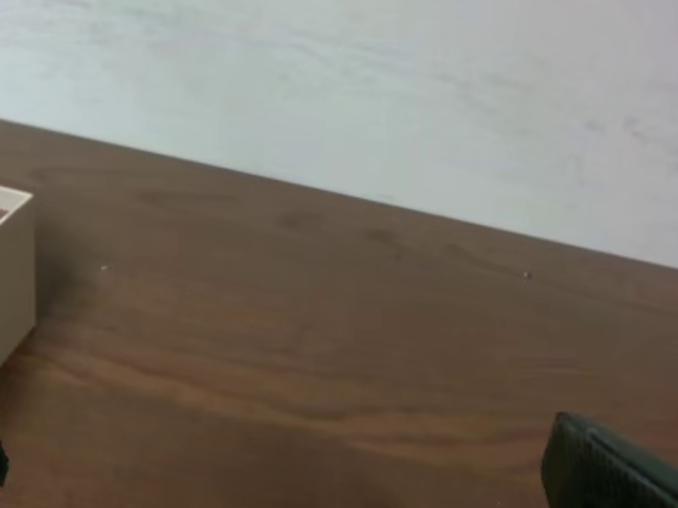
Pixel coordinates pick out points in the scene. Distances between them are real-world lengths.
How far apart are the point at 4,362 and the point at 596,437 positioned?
1.038 ft

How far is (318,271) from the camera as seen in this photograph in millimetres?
479

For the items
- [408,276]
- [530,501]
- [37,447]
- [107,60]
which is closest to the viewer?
[37,447]

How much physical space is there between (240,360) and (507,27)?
39.6 cm

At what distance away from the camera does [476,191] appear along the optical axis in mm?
626

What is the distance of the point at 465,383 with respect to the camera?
1.329 feet

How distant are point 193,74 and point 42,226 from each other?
225mm

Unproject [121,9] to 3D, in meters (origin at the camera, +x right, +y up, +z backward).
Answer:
(-0.212, 0.240, -0.527)

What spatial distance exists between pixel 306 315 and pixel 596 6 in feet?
1.267

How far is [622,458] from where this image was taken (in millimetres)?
80

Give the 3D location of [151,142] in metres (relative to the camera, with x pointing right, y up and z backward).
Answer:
(-0.205, 0.122, -0.595)

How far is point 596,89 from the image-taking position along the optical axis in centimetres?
57.3

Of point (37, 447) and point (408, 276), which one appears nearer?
point (37, 447)

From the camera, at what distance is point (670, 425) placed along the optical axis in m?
0.429

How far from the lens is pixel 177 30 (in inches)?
21.17

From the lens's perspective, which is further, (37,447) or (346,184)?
(346,184)

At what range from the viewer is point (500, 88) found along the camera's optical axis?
0.570 meters

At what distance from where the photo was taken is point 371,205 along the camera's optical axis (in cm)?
62.4

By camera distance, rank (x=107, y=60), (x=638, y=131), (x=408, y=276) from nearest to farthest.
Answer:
(x=408, y=276)
(x=107, y=60)
(x=638, y=131)

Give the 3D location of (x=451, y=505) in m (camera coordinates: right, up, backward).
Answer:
(0.058, -0.133, -0.312)

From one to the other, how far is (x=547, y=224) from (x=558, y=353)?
21.3 centimetres

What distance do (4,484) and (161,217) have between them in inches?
11.07

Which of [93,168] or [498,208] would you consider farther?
[498,208]
